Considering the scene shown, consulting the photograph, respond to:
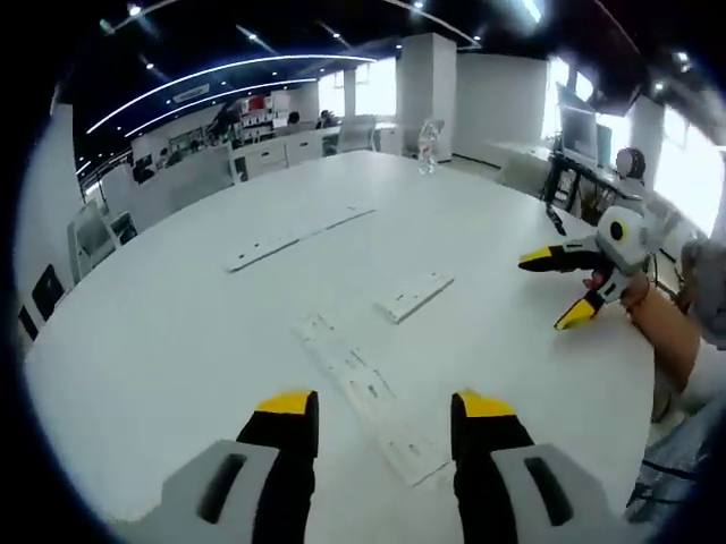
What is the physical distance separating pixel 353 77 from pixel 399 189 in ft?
18.909

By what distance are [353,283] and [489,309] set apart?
167mm

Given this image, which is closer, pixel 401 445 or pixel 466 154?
pixel 401 445

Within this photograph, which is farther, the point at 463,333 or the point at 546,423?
the point at 463,333

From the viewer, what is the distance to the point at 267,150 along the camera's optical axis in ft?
5.780

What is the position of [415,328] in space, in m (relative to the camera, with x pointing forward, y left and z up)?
(0.241, -0.038, -0.050)

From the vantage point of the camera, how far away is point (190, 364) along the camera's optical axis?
19.3 cm

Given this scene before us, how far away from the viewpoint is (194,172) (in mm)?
712

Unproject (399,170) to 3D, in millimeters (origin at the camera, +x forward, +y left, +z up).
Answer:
(714, -67, 350)

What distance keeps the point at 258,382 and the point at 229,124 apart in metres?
5.645

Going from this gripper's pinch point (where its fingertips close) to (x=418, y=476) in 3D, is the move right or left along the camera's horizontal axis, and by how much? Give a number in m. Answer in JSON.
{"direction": "right", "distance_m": 0.031}

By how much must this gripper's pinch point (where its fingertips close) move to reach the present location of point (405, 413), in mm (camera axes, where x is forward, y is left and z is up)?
(48, -24, -58)

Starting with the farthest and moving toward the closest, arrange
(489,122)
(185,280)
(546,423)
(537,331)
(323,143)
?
(489,122) > (323,143) > (185,280) > (537,331) > (546,423)

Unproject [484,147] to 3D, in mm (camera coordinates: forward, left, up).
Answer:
(3785, -2036, 2534)

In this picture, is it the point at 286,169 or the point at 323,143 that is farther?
the point at 323,143

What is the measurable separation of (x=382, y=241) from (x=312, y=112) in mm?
6520

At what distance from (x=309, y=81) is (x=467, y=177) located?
6552mm

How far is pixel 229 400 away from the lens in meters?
0.170

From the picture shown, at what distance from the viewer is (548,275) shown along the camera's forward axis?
0.302 m

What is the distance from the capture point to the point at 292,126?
2.839 meters

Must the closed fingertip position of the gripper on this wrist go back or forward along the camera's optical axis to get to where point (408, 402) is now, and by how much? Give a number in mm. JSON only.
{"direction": "forward", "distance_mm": 55}

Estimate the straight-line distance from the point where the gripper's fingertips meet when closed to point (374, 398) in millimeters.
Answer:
77

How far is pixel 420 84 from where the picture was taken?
2.939 meters

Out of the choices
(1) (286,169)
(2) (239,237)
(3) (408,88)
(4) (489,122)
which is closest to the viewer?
(2) (239,237)

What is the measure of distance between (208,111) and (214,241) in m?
6.751

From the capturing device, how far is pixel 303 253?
350 millimetres

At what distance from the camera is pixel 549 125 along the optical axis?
2.647m
